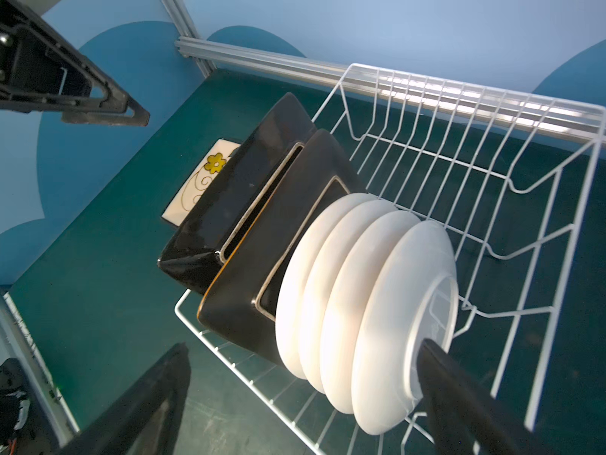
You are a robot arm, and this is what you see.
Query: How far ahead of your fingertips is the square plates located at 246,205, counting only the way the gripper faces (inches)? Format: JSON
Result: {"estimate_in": 6.4}
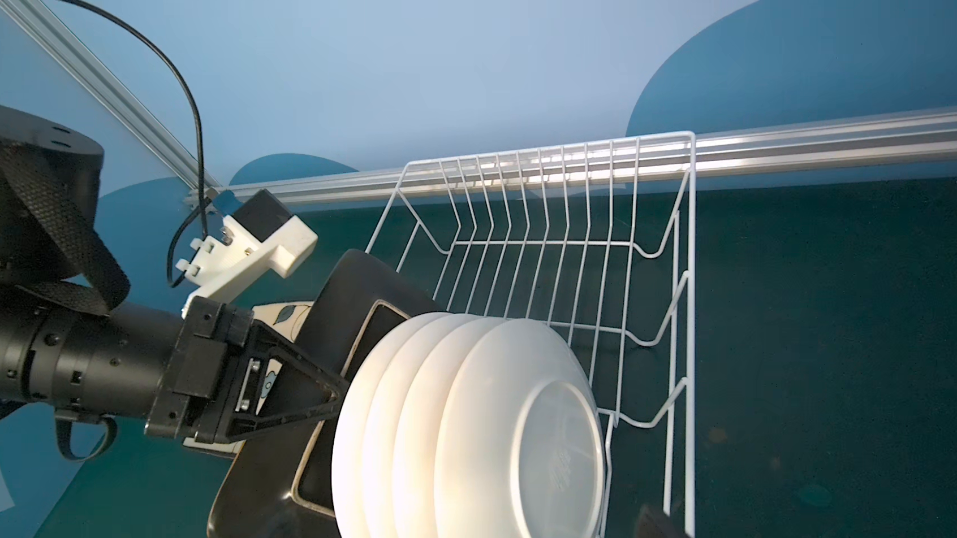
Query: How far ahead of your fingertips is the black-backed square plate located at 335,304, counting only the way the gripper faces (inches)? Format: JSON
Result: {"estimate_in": 7.2}
